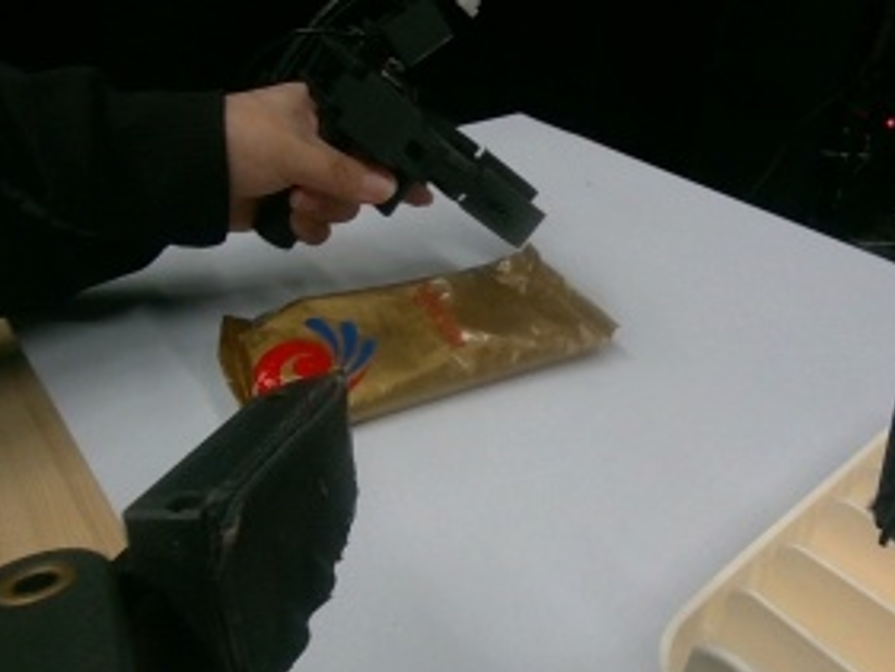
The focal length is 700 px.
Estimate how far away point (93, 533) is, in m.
0.28
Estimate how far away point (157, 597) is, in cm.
6.3
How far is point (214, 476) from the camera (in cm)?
6.6
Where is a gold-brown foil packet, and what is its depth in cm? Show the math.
Position in the image: (431, 336)
Endpoints: (231, 382), (588, 300)
Size in pixels = √((588 - 231)² + (382 - 300)²) = 366 px
True size ≈ 19.1 cm
Depth = focal length × true size / size in pixels = 700 × 19.1 / 366 = 36.5 cm
